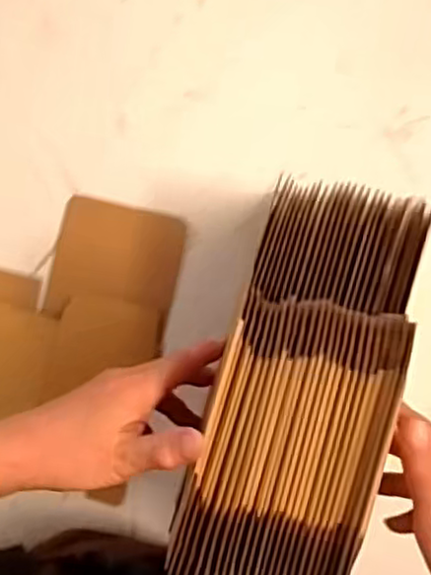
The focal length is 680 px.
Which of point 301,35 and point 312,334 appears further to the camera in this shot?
point 301,35

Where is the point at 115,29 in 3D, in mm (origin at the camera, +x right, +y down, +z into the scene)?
(-91, -235, 614)

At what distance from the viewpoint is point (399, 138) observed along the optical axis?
0.583 metres

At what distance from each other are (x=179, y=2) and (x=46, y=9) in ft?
0.414

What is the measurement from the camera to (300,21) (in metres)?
0.602

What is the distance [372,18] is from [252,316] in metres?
0.346

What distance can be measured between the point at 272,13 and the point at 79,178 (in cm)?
22.6

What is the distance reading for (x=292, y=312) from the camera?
0.385 metres

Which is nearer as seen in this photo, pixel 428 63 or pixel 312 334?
pixel 312 334

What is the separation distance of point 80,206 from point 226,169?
0.447 feet

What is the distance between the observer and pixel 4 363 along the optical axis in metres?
0.604

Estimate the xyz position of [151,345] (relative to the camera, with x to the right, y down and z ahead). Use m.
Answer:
(-0.057, 0.052, 0.600)

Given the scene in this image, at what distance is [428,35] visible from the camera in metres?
0.582

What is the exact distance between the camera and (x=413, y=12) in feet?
1.923

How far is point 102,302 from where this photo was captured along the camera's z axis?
0.603 metres

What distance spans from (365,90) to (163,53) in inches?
7.18

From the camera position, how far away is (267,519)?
1.247 feet

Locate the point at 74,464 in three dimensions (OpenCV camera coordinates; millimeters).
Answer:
(-81, 102, 389)

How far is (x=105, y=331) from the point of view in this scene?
1.971 feet

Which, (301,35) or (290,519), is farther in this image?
(301,35)

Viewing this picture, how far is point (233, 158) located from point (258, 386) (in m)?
0.281
